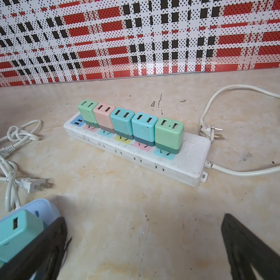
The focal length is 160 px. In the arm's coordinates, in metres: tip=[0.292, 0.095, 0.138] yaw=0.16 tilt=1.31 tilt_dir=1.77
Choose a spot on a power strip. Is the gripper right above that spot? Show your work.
Power strip: pixel (194, 158)
Spot straight below the gripper: (156, 274)
Offset right in the picture ≈ 0.069 m
Offset up in the picture ≈ 0.127 m
Picture right, in the arm's axes = (cos(yaw), sin(yaw)) = (cos(0.16), sin(0.16)) = (0.987, 0.159)
Picture up, in the arm's axes = (-sin(yaw), cos(yaw)) = (-0.159, 0.987)
Move = offset right · picture right + offset up · picture up = 0.069 · (0.987, 0.159) + 0.127 · (-0.159, 0.987) = (0.048, 0.136) m
Goal = tip + move = (0.292, 0.095) + (0.048, 0.136) = (0.340, 0.231) m
Length of the move = √(0.048² + 0.136²) = 0.144 m
Lined up (within 0.02 m)? 0.144 ≥ 0.02, so no
